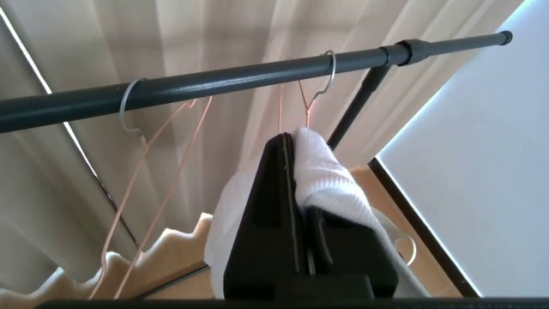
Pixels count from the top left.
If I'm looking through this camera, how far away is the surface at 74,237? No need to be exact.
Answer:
It's roughly 927 mm from the lens.
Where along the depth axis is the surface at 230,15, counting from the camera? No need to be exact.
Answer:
Its depth is about 553 mm.
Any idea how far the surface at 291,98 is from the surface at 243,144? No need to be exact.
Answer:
About 213 mm, straight-line.
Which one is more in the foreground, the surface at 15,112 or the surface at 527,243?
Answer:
The surface at 15,112 is nearer the lens.
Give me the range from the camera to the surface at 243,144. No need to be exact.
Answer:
The depth is 915 mm.
